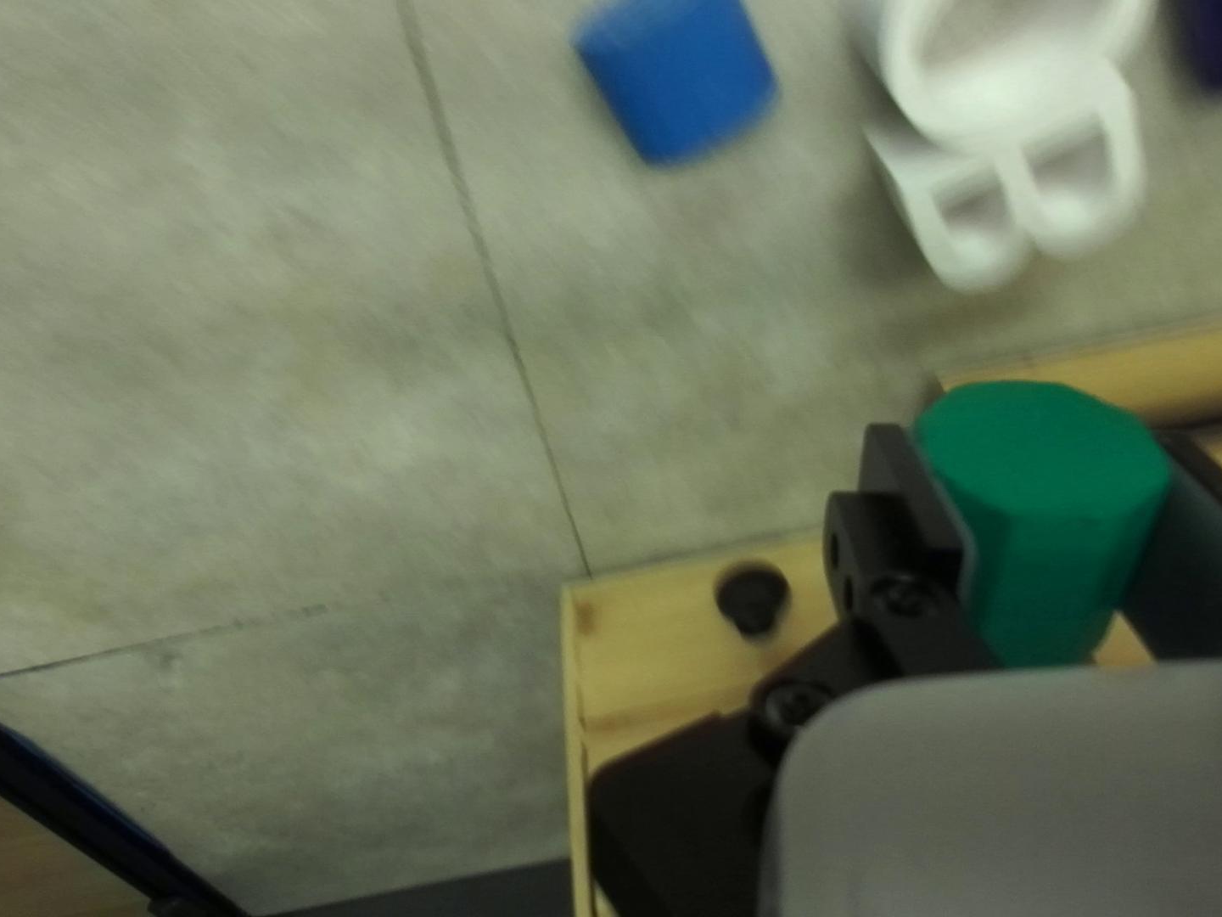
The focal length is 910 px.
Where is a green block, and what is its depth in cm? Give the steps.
Pixel: (1047, 459)
Edges: (1019, 382), (1100, 640)
Span in the image = √((1100 - 1019)² + (640 - 382)²) = 270 px
Real span ≈ 4.8 cm
Depth = focal length × real span / span in the image = 910 × 4.8 / 270 = 16.2 cm
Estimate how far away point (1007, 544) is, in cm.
14.4
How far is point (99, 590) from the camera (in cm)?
39.8
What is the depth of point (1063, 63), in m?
0.241
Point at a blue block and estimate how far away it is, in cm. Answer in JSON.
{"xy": [674, 55], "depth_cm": 23.6}
